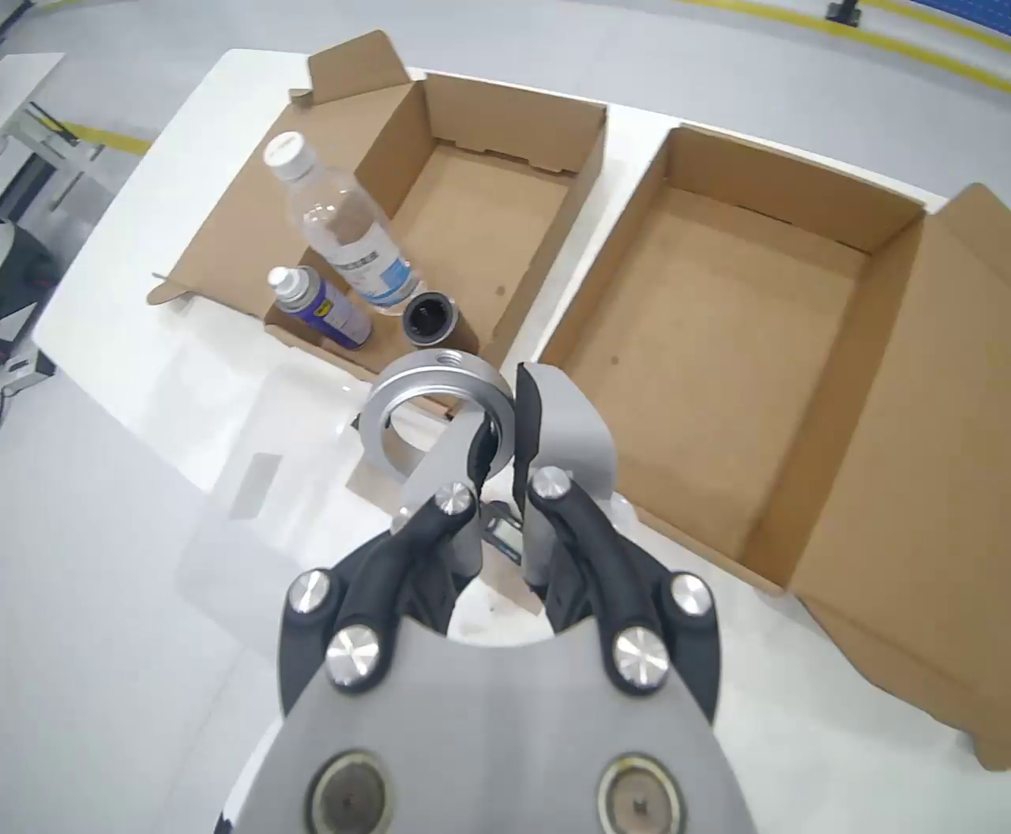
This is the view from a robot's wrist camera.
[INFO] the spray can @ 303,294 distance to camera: 30.9 centimetres
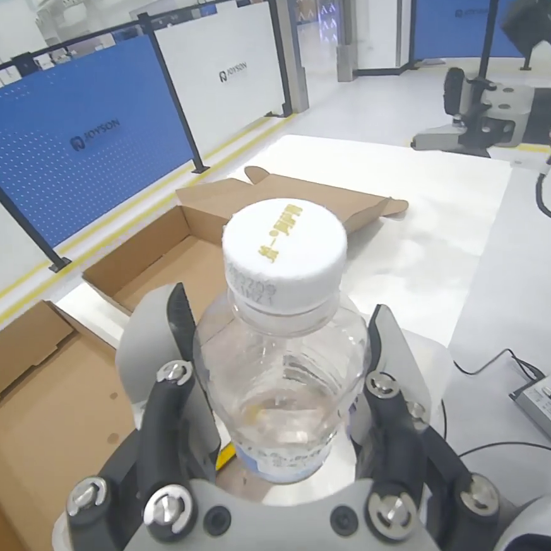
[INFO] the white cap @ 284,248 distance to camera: 7.6 centimetres
